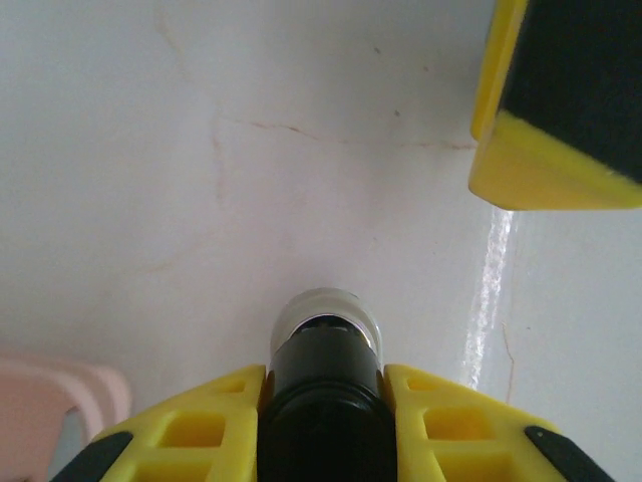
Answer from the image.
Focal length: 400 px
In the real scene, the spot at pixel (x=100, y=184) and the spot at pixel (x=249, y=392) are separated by 5.2 inches, point to point.
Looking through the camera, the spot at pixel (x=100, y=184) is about 6.6 inches away.
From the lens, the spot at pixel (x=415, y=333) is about 6.5 inches away.
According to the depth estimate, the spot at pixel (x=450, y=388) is 3.1 inches from the camera.
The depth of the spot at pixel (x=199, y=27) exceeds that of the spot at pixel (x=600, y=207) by 3.7 inches.
